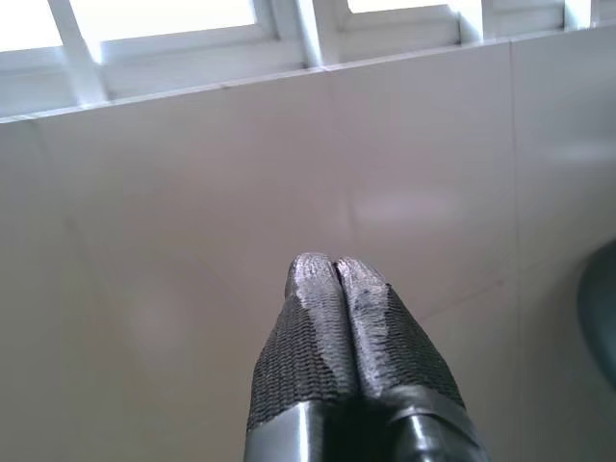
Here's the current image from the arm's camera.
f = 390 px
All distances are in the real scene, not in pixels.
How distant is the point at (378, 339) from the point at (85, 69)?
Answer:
31.8 centimetres
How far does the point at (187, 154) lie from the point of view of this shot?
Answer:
25.5 centimetres
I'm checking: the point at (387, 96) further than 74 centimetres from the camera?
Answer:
nope
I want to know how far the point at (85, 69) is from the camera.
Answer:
28.8 centimetres
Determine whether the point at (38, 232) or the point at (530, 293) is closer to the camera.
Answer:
the point at (38, 232)
